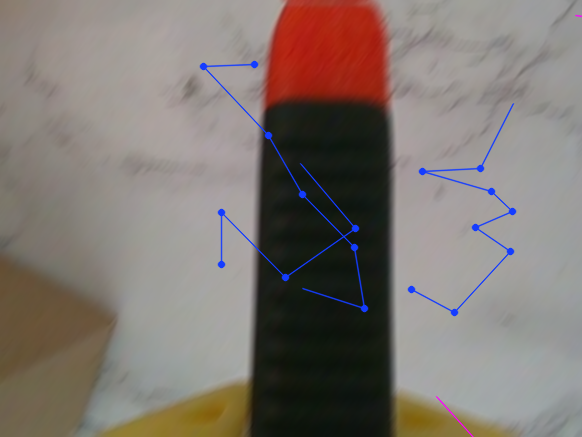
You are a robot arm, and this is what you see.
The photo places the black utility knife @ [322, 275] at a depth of 6 centimeters.
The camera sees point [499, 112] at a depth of 18 centimeters.
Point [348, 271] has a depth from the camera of 6 centimeters.
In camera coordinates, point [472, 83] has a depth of 19 centimeters.
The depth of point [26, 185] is 23 centimeters.
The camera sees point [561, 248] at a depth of 18 centimeters.
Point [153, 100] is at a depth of 21 centimeters.
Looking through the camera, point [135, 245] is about 22 centimeters away.
